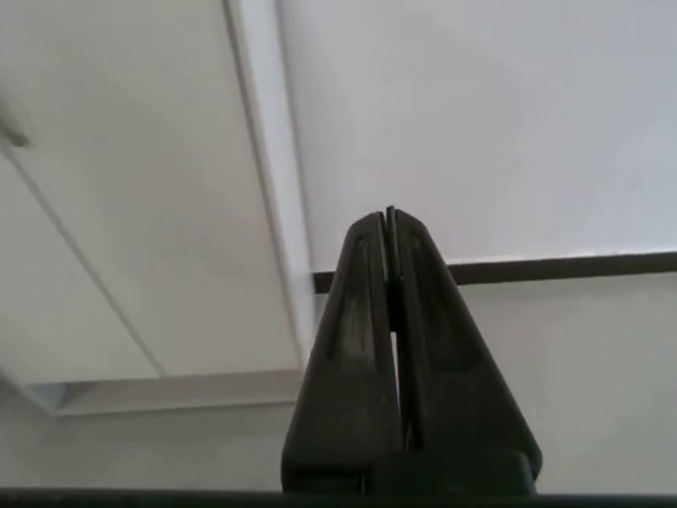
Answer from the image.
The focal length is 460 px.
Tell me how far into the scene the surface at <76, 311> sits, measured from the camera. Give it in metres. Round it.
0.84 m

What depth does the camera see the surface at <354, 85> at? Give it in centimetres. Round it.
86 cm

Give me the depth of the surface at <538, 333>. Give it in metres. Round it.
1.06 m

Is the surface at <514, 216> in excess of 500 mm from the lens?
yes

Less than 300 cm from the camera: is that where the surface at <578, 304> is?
yes

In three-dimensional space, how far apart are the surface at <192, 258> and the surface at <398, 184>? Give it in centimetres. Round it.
53 cm

